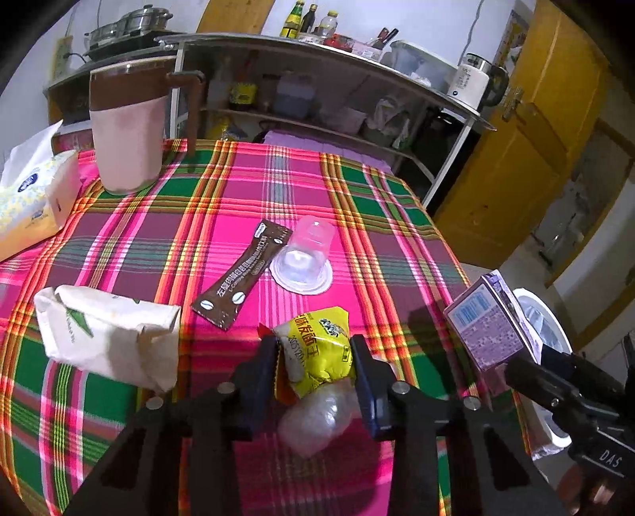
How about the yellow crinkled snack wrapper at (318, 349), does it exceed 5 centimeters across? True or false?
false
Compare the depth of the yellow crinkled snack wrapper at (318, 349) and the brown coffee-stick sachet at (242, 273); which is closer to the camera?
the yellow crinkled snack wrapper
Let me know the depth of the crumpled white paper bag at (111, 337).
8.9 centimeters
